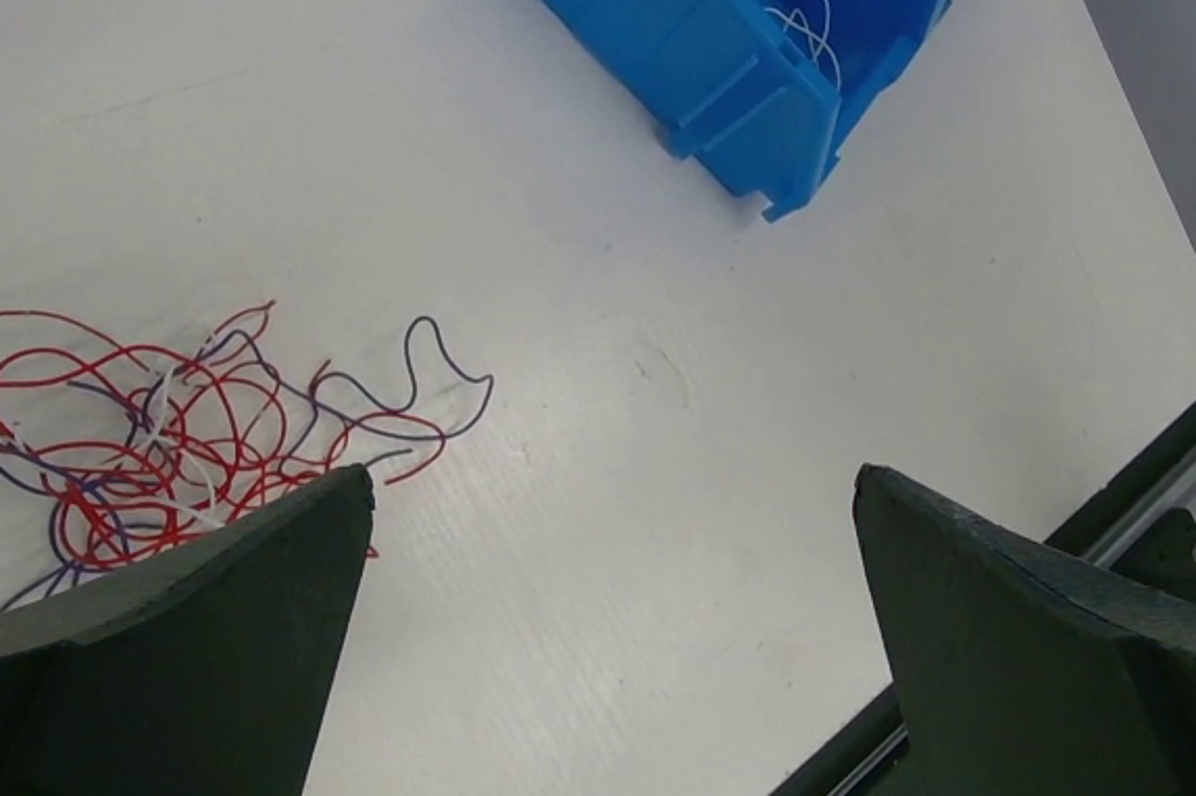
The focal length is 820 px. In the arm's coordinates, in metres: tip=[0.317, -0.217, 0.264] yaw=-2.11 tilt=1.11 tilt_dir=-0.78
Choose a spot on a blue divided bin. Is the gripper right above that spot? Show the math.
Blue divided bin: at (755, 7)
Spot straight below the gripper: (385, 512)
Offset right in the image ≈ 0.130 m
Offset up in the image ≈ 0.219 m
Image right, in the arm's axes = (cos(yaw), sin(yaw)) = (cos(-2.11), sin(-2.11)) = (-0.513, -0.858)
Image up, in the arm's axes = (-sin(yaw), cos(yaw)) = (0.858, -0.513)
Move = offset right × image right + offset up × image up = 0.130 × (-0.513, -0.858) + 0.219 × (0.858, -0.513) = (0.121, -0.224) m
New position = tip + move = (0.317, -0.217) + (0.121, -0.224) = (0.438, -0.441) m
Distance to move = √(0.121² + (-0.224)²) = 0.255 m
Lined up (within 0.02 m)? 0.255 ≥ 0.02, so no
